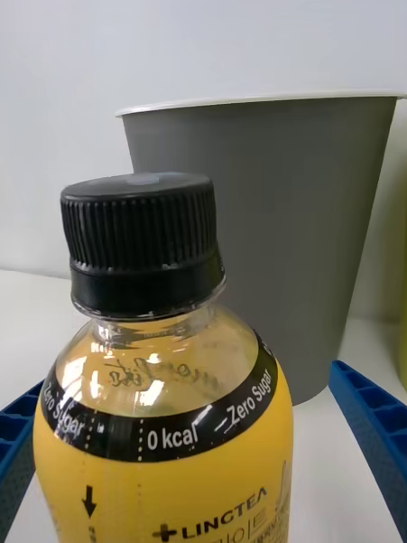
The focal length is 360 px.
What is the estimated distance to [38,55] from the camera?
1.334 feet

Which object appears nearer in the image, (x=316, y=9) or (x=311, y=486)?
(x=311, y=486)

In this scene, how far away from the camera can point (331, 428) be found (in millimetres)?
264

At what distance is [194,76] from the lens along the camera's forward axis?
0.359 m

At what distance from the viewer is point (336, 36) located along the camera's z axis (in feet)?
1.008

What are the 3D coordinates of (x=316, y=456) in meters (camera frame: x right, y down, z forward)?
(0.078, 0.128, 0.243)

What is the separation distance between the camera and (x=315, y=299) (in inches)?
9.64

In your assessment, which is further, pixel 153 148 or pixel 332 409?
pixel 332 409

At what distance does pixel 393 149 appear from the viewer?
1.069 ft

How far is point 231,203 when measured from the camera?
20.6 cm

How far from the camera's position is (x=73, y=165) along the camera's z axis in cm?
45.9

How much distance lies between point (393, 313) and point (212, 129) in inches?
12.42

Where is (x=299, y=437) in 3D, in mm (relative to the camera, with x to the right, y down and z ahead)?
(70, 122, 259)

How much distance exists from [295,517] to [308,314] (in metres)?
0.123

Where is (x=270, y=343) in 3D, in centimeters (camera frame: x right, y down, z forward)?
(4.8, 5.2, 25.4)

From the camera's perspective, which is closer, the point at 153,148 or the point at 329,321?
the point at 153,148

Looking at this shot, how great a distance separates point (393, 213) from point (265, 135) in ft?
0.743

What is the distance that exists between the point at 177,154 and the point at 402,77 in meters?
0.235

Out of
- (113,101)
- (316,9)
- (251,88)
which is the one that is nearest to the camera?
(316,9)

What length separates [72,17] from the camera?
0.375m

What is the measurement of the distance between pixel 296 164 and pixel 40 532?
25.8 centimetres

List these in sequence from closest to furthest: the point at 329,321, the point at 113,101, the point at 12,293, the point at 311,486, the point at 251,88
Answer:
the point at 311,486, the point at 329,321, the point at 251,88, the point at 113,101, the point at 12,293

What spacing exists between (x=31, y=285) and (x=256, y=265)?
0.447 metres
